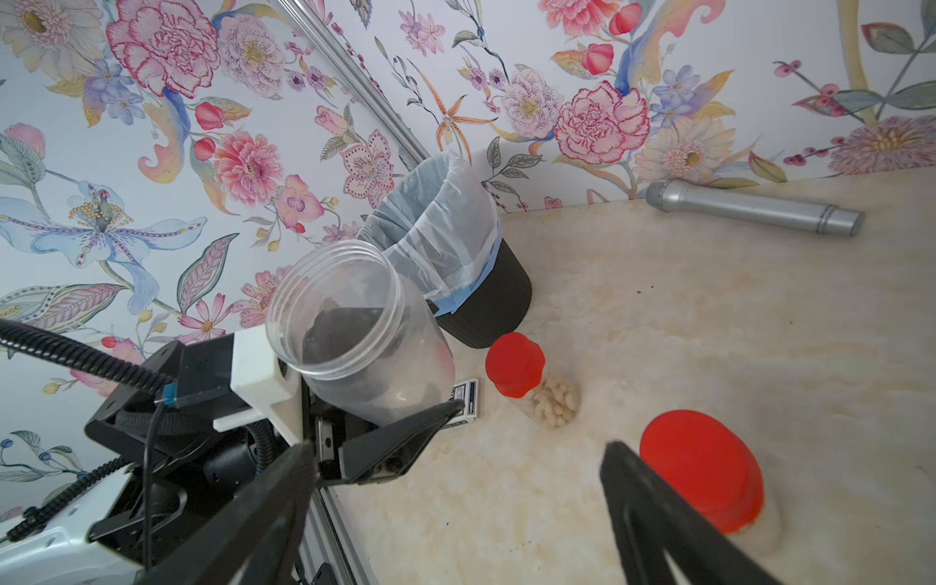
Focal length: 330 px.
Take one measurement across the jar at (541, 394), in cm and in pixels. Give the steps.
True span ≈ 14.3 cm
Endpoints: (494, 342), (568, 423)
Span in pixels = √((568 − 494)² + (423 − 342)²) = 110 px
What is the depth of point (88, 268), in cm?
53.4
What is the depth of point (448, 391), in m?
0.213
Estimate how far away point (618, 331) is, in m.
0.465
